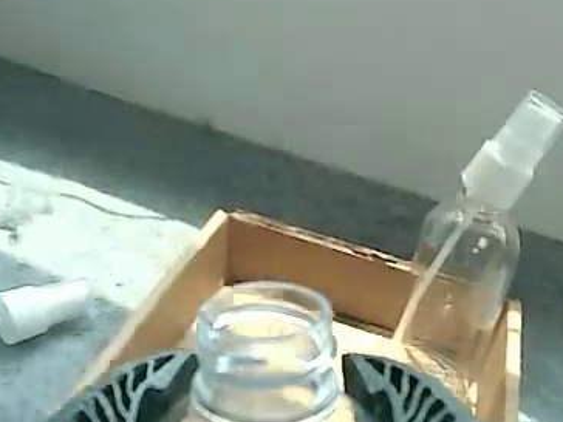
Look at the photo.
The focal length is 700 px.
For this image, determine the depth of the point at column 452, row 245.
0.282 m

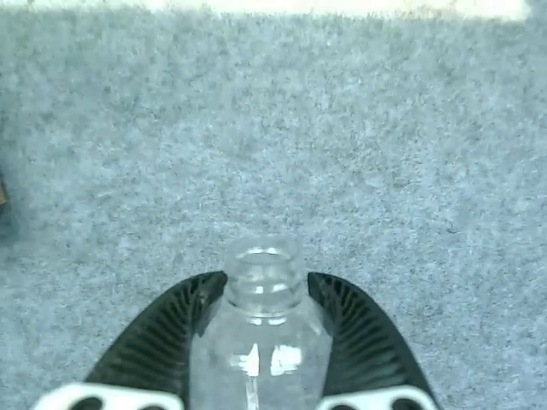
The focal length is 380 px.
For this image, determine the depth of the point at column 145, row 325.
0.087 m

